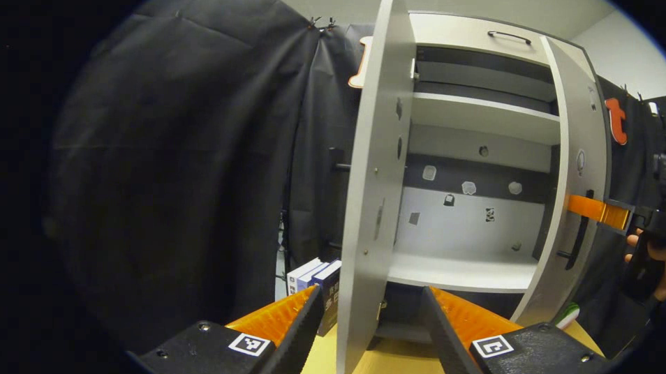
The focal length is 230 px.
**Question:** I need the actual distance from the grey cabinet seen at (481, 116) to the spot at pixel (426, 339), not the on-screen one. Report lengths in centimeters. No need to be exact.
**Answer:** 64 cm

**Question:** the depth at the spot at pixel (489, 273), in centimeters? No need to be exact.
**Answer:** 39 cm

**Question:** What is the distance between the camera and the spot at pixel (377, 298), in centimeters? No need to be exact.
**Answer:** 33 cm

**Question:** Please tell me whether the spot at pixel (461, 305) or the spot at pixel (426, 339) is farther from the camera.
**Answer:** the spot at pixel (426, 339)

